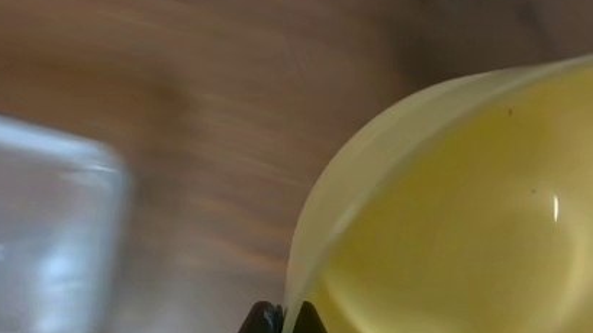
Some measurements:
The estimated depth of the surface at (67, 58) from the camera is 33.5 cm.
The estimated depth of the surface at (532, 154) from the camera is 14.3 cm.
The estimated depth of the surface at (511, 298) from the camera is 15.7 cm.
The estimated depth of the surface at (83, 132) from the camera is 33.5 cm.
The estimated depth of the surface at (370, 265) from the camera is 14.6 cm.
